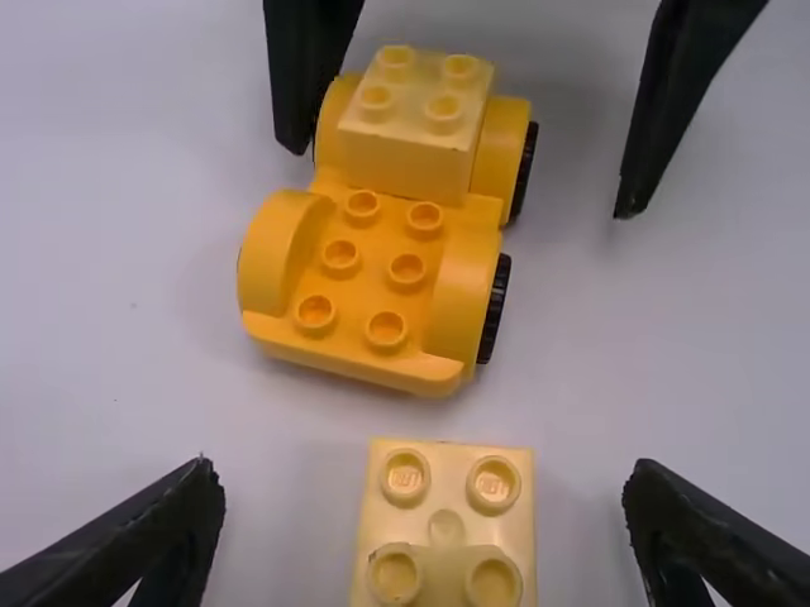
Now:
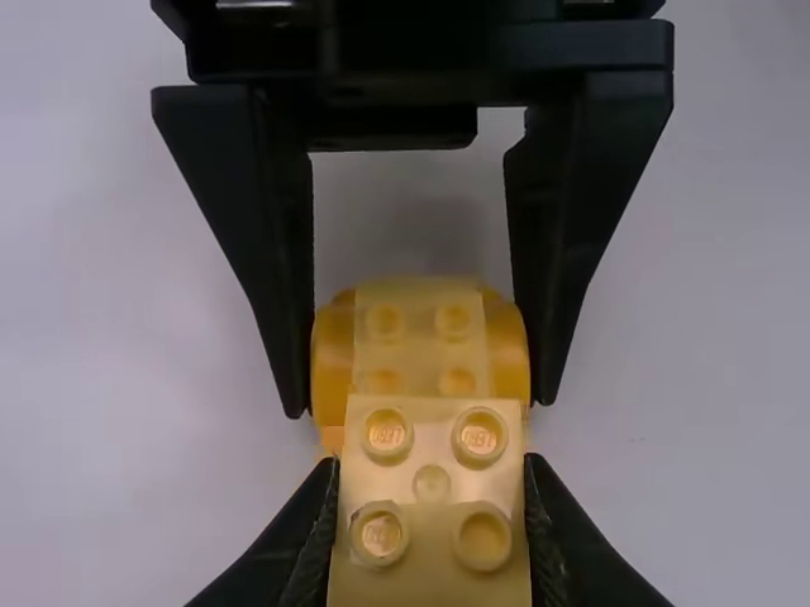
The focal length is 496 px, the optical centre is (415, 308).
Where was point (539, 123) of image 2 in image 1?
moved
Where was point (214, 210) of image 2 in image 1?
moved
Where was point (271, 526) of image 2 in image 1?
on the gripper
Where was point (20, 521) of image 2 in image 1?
[127, 247]
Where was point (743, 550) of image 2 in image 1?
out of view
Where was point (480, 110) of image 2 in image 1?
out of view
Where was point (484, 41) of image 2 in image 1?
out of view
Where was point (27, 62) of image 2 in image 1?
out of view
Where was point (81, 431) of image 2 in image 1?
[183, 189]
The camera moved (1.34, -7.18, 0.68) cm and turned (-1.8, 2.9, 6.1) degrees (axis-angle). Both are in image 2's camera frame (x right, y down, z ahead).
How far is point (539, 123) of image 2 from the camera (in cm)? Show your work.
Same point in image 1: it moved, so can't triangulate
Depth by eye ≈ 12.2 cm
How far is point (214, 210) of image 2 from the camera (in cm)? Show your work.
Same point in image 1: it moved, so can't triangulate
Depth by eye ≈ 10.2 cm
